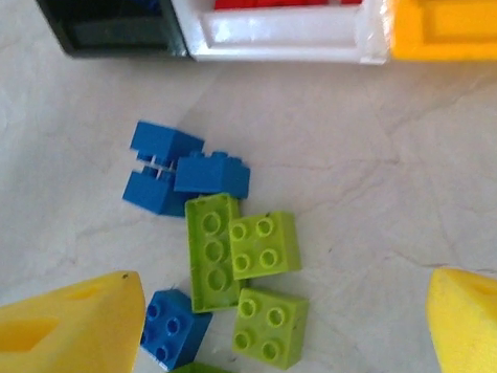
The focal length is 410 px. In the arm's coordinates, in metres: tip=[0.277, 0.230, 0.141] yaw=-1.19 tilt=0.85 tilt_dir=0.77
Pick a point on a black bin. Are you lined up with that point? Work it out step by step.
Black bin: at (94, 41)
Spot straight below the gripper: (385, 278)
Error right in the picture ≈ -0.182 m
Error up in the picture ≈ 0.159 m
Picture right, in the arm's axes = (cos(yaw), sin(yaw)) = (cos(-1.19), sin(-1.19)) = (0.372, -0.928)
Picture up, in the arm's axes = (-sin(yaw), cos(yaw)) = (0.928, 0.372)
Move = error right × picture right + error up × picture up = -0.182 × (0.372, -0.928) + 0.159 × (0.928, 0.372) = (0.080, 0.228) m
New position = tip + move = (0.277, 0.230) + (0.080, 0.228) = (0.357, 0.458) m
Distance to move = √(0.080² + 0.228²) = 0.242 m
Lined up (within 0.02 m)? 0.242 ≥ 0.02, so no
